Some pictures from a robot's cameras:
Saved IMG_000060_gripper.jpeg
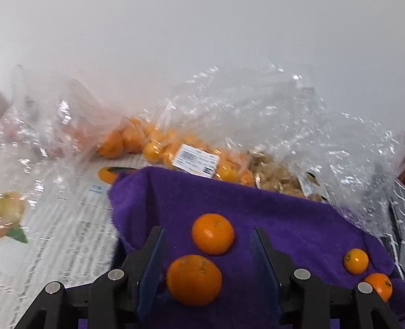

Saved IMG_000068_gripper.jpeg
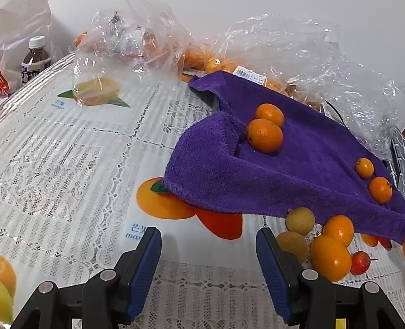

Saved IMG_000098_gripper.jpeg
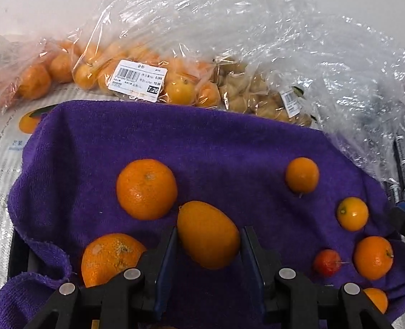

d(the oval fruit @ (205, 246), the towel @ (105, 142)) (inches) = 4.3
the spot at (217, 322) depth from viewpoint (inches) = 4.4
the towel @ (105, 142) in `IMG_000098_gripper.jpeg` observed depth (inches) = 6.3
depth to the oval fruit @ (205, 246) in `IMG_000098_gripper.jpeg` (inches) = 4.2
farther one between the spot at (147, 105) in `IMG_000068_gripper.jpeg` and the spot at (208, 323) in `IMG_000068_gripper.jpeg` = spot at (147, 105) in `IMG_000068_gripper.jpeg`
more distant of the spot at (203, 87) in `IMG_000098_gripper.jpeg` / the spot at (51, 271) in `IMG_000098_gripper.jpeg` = spot at (203, 87) in `IMG_000098_gripper.jpeg`
